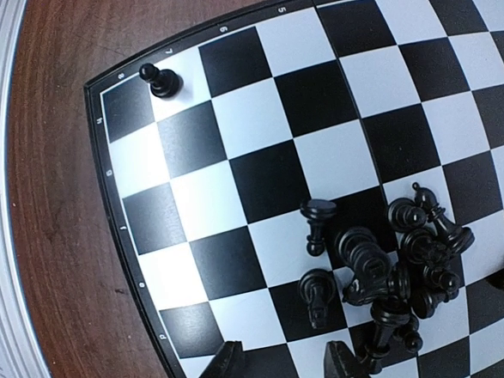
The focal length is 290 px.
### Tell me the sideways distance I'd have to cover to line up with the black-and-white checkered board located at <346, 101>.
2.9 cm to the right

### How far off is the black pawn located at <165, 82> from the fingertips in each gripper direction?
5.8 cm to the left / 8.8 cm up / 7.7 cm forward

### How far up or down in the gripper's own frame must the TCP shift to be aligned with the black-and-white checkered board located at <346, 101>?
7.8 cm up

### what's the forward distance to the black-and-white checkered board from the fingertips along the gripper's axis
7.2 cm

